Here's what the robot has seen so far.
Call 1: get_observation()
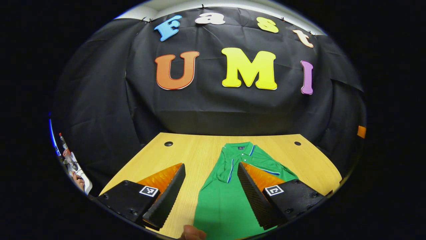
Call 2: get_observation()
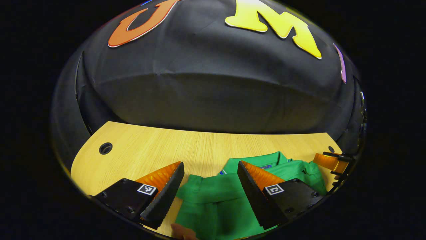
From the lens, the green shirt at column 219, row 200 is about 12 cm away.
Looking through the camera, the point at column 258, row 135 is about 29 cm away.
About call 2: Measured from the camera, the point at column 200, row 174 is 17 cm away.
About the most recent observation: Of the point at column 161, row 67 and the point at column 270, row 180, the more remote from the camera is the point at column 161, row 67.
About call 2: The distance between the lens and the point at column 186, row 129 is 30 cm.
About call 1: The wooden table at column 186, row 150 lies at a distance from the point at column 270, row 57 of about 81 cm.
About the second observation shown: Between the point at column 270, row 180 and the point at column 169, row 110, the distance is 27 cm.
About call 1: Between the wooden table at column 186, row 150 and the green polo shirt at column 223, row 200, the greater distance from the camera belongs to the wooden table.
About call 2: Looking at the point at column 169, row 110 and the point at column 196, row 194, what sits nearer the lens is the point at column 196, row 194.
